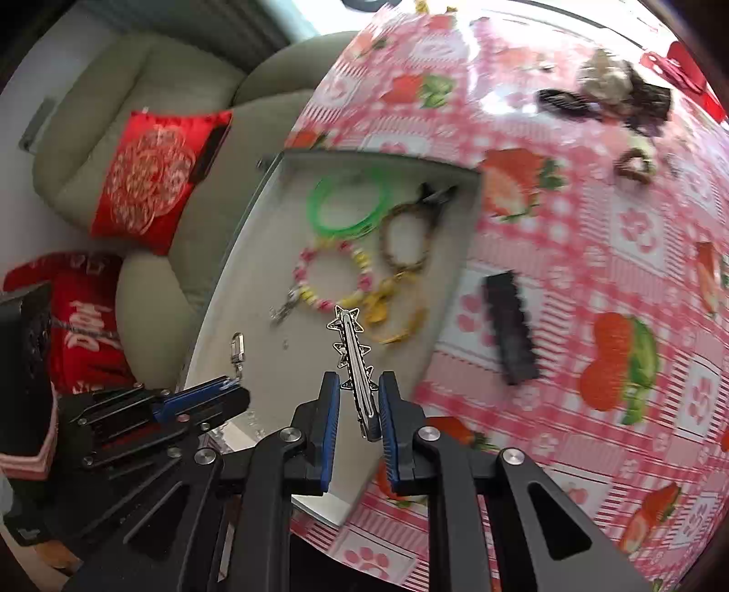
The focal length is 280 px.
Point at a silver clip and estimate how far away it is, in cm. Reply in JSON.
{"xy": [360, 383], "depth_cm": 12.3}
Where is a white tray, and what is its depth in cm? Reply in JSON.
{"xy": [287, 358], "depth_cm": 24.0}
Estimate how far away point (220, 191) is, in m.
0.485
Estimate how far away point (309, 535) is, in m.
0.199
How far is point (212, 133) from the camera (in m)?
0.541
